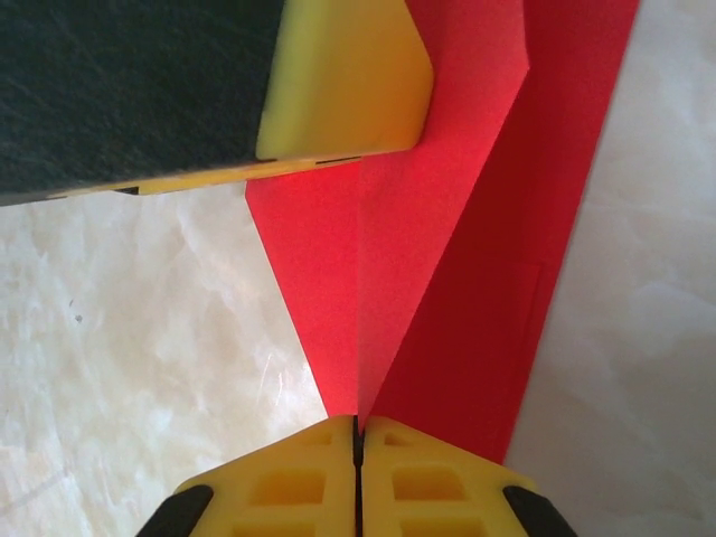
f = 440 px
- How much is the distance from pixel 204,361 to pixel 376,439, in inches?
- 3.5 inches
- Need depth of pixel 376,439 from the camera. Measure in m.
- 0.079 meters
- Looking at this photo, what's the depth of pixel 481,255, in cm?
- 9.9 centimeters
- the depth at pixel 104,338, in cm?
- 18.2 centimeters
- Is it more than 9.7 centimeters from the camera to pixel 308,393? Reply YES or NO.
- YES
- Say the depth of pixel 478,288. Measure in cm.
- 10.0 centimeters
